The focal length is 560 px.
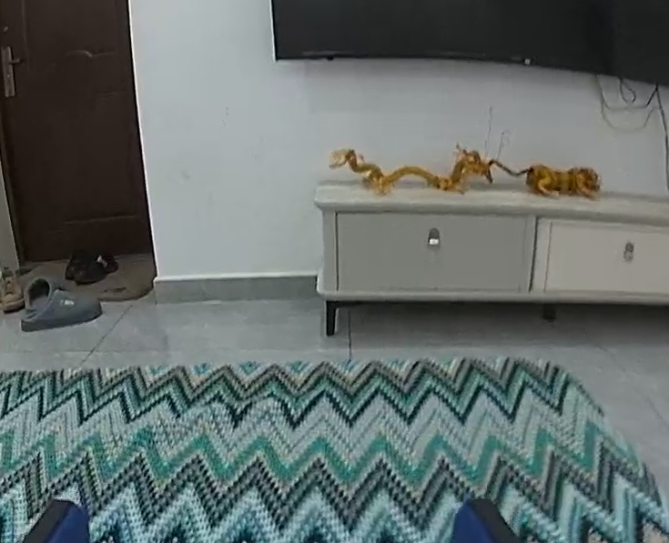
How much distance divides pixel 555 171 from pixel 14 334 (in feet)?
6.283

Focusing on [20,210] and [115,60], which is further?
[20,210]

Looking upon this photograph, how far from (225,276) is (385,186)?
66.5cm

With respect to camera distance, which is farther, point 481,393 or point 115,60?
point 115,60

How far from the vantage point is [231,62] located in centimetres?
170.4

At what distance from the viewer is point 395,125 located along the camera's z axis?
69.14 inches

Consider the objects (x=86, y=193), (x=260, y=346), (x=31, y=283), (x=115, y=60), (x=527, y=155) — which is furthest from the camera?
(x=86, y=193)

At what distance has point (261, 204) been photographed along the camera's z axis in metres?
1.861

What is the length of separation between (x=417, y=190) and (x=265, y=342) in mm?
640

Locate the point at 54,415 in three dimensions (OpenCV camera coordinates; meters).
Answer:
(-0.233, 0.115, 0.412)

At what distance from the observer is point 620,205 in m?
1.628

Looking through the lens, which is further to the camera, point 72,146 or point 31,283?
point 72,146

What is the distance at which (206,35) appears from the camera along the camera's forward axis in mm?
1678

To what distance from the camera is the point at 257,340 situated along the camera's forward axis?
1.644 meters

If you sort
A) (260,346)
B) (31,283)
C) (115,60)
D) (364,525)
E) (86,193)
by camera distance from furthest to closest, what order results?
(86,193)
(115,60)
(31,283)
(260,346)
(364,525)

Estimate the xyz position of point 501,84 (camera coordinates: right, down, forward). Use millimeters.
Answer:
(551, -621, 1706)

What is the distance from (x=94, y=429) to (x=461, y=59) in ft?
5.252

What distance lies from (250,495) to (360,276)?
129.4 cm

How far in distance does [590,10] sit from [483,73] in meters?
0.450

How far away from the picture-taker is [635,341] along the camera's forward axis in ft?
5.260

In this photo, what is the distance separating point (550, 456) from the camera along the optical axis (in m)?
0.356

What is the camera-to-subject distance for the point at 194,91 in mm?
1741

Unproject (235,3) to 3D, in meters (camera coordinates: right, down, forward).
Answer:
(-0.293, -0.877, 1.641)
